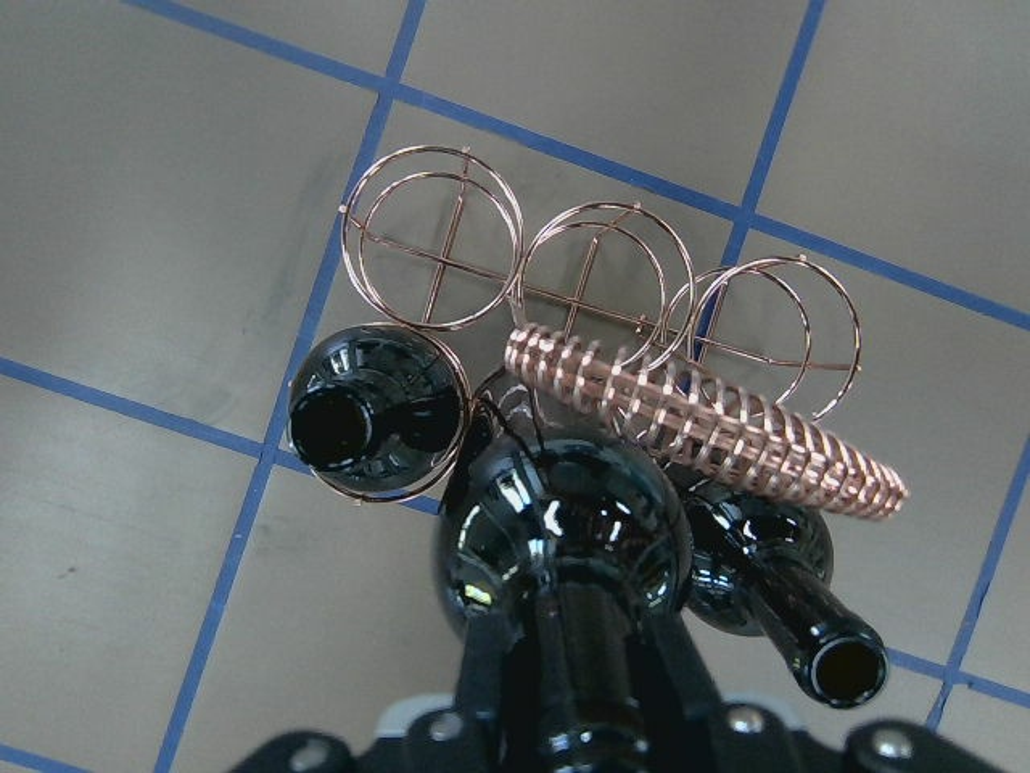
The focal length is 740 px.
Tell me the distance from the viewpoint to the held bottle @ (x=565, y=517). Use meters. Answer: About 0.184 meters.
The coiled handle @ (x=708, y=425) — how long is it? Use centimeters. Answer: About 9.2 centimeters, I think.
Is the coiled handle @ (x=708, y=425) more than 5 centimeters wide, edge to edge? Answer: nope
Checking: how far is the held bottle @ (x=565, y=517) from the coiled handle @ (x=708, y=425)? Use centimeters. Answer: My estimate is 5.0 centimeters.
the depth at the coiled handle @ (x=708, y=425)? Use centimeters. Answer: 15.0 centimeters.
